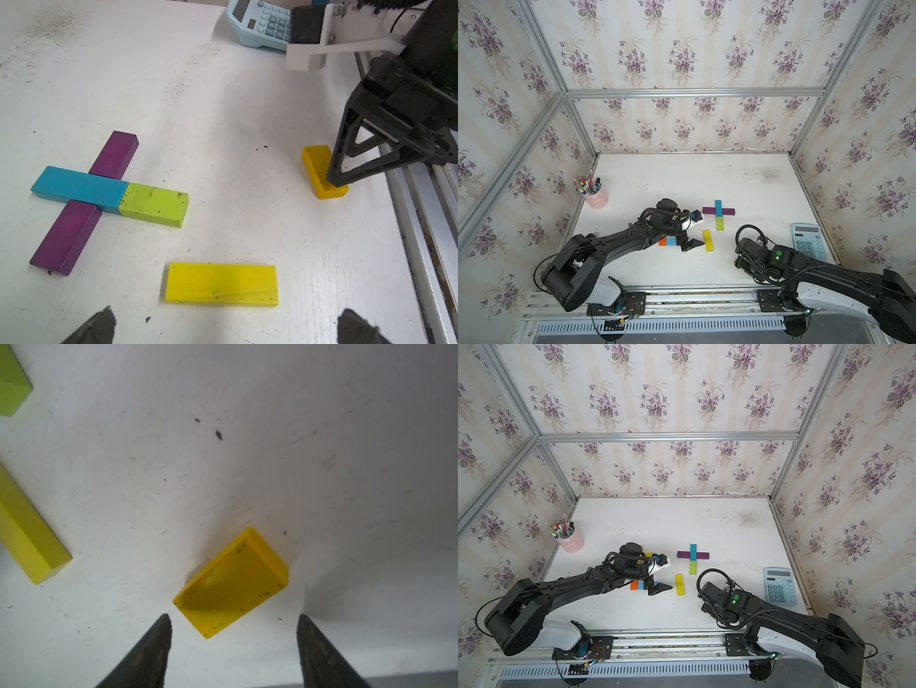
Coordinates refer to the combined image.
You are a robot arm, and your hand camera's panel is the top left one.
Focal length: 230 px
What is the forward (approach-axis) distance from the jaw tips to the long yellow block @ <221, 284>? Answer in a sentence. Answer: It's 73 mm.
